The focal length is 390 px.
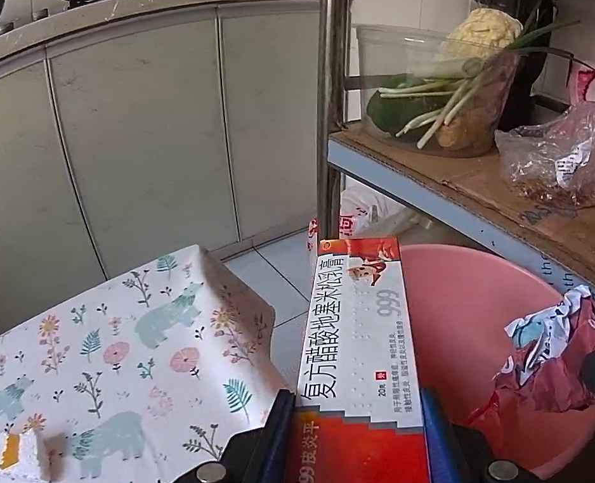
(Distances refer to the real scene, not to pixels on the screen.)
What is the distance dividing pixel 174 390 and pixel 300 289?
0.801 metres

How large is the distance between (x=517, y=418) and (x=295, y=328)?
677mm

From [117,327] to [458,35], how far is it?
0.476 m

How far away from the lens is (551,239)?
0.953ft

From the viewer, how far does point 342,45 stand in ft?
1.566

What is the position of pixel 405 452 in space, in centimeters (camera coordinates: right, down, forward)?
(2.7, 5.6, 8.9)

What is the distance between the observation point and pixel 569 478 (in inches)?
14.68

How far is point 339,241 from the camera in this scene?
0.626 ft

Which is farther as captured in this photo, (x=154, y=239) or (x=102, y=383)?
(x=154, y=239)

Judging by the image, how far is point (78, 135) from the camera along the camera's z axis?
73.9cm

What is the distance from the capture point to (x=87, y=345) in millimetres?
268

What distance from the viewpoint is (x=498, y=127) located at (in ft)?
1.493

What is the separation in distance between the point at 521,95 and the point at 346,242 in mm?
475

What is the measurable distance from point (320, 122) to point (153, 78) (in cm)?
47.2

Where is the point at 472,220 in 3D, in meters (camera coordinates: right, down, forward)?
(0.176, -0.025, 0.369)

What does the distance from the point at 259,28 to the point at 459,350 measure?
84.0 centimetres

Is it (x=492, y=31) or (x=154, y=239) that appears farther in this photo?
(x=154, y=239)

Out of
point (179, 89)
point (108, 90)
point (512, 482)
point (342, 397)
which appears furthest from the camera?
point (179, 89)

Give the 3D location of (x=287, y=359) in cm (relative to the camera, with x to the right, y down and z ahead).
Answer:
(-2.5, 26.2, 84.6)

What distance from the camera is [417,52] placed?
39.5cm

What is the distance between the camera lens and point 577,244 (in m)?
0.279

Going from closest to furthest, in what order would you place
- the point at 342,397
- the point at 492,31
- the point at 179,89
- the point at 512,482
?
the point at 512,482 < the point at 342,397 < the point at 492,31 < the point at 179,89

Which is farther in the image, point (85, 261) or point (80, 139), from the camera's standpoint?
point (85, 261)
